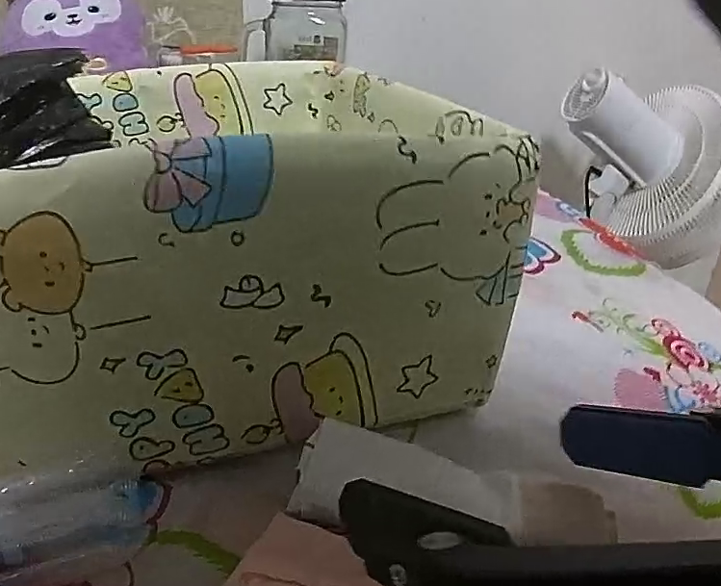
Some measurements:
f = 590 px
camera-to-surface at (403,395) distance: 18.3 centimeters
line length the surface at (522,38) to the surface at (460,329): 73.5 centimeters
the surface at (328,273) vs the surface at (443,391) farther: The surface at (443,391)
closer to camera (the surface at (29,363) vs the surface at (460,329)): The surface at (29,363)
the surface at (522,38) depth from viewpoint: 77.4 centimeters
